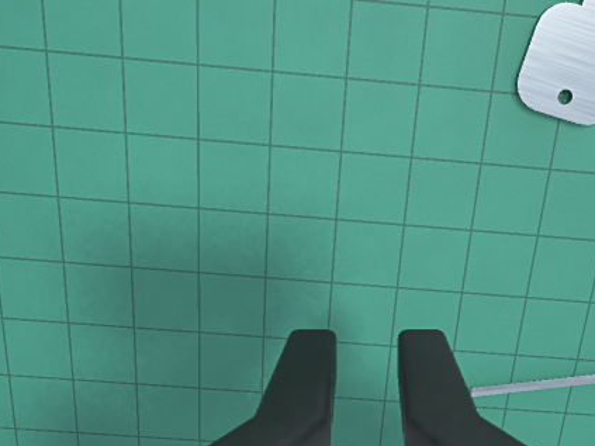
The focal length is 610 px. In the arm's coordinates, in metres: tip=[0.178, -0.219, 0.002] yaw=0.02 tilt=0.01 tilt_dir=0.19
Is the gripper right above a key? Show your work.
Key: at (577, 61)
Where the gripper would land: (365, 229)
Offset right in the image ≈ 0.056 m
Offset up in the image ≈ 0.047 m
Image right, in the arm's axes = (cos(yaw), sin(yaw)) = (cos(0.02), sin(0.02)) = (1.000, 0.020)
Image up, in the arm's axes = (-sin(yaw), cos(yaw)) = (-0.020, 1.000)
Move = offset right × image right + offset up × image up = 0.056 × (1.000, 0.020) + 0.047 × (-0.020, 1.000) = (0.055, 0.048) m
New position = tip + move = (0.178, -0.219) + (0.055, 0.048) = (0.233, -0.171) m
Length of the move = √(0.055² + 0.048²) = 0.073 m
Lined up (within 0.02 m)? 0.073 ≥ 0.02, so no
